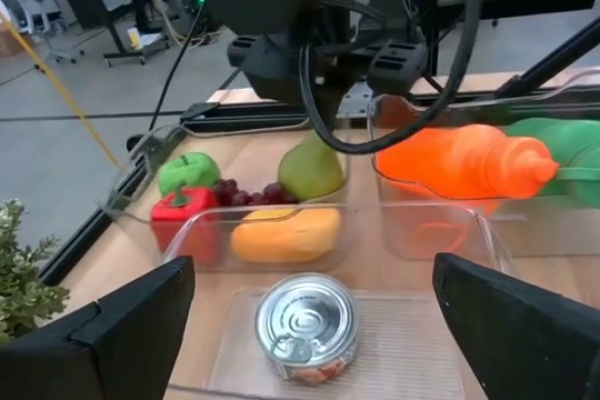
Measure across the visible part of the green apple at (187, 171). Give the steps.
Physical size ~ 7.2 cm
Opposite edges: (158, 177), (218, 166)
Size in the image = sqrt((218 - 158)**2 + (177 - 166)**2) = 61 px
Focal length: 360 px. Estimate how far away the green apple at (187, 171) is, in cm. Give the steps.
Distance = focal length * physical size / size in the image = 360 * 7.2 / 61 = 42.5 cm
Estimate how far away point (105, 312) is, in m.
0.069
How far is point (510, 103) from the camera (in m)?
0.442
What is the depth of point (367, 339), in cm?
31.4
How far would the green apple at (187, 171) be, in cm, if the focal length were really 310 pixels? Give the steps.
Distance = focal length * physical size / size in the image = 310 * 7.2 / 61 = 36.6 cm
